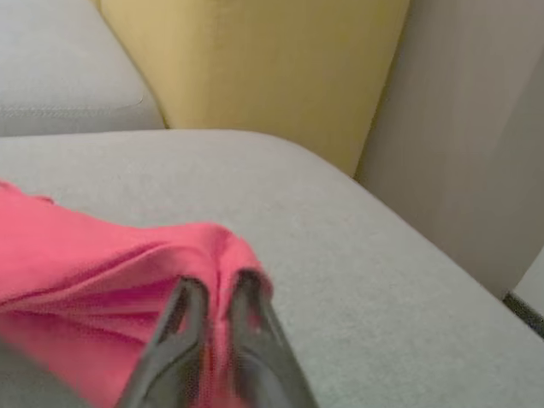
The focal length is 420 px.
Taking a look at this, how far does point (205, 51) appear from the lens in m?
0.560

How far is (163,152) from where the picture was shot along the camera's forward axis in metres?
0.416

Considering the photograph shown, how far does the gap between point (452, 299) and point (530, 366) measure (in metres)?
0.059

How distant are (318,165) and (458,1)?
12.47 inches

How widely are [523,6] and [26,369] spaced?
601 millimetres

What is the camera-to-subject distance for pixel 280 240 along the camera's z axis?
12.34 inches

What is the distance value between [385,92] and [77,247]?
0.650 metres

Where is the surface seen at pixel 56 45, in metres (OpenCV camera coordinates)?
(-0.369, -0.273, 0.708)

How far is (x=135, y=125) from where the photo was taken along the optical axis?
24.33 inches

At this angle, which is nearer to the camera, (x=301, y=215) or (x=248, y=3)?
(x=301, y=215)

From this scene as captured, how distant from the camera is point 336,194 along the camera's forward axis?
0.402 m

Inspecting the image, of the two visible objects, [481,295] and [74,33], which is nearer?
[481,295]

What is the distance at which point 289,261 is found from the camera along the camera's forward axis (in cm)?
29.5

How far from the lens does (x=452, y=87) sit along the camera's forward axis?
0.613 meters

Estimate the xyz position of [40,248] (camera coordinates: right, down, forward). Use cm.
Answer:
(-7.7, 1.4, 13.1)

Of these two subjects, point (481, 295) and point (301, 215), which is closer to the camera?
point (481, 295)

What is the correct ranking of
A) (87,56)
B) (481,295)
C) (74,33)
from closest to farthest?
(481,295) < (87,56) < (74,33)

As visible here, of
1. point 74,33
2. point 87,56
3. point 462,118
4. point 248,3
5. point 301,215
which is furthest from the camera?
point 74,33

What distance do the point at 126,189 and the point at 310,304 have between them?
179 mm

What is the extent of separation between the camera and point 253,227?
0.320 m

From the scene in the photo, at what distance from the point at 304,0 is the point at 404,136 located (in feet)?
0.843

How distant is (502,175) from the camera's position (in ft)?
1.982

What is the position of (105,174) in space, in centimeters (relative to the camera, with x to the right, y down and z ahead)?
(-14.5, -2.6, 35.6)
